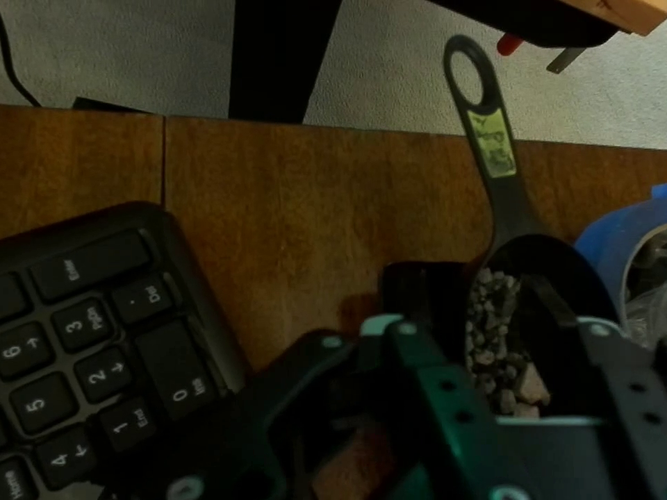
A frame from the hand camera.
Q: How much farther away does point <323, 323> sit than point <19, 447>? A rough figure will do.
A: 52 millimeters farther.
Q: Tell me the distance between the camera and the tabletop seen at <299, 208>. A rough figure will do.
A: Roughly 235 millimeters from the viewpoint.
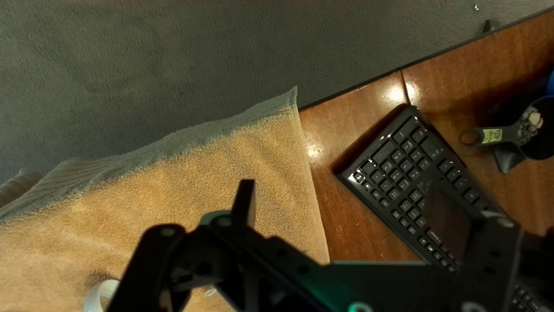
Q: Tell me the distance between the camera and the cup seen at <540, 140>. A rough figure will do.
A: Roughly 424 millimeters from the viewpoint.
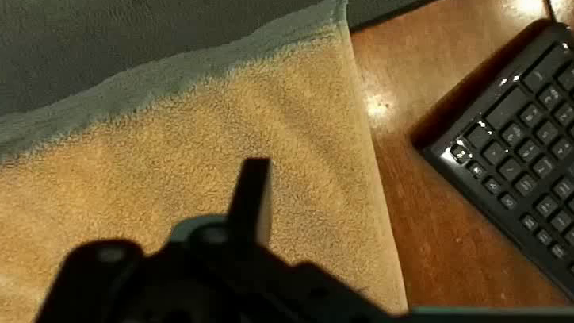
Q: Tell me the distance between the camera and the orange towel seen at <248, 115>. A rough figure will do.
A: Roughly 410 millimeters from the viewpoint.
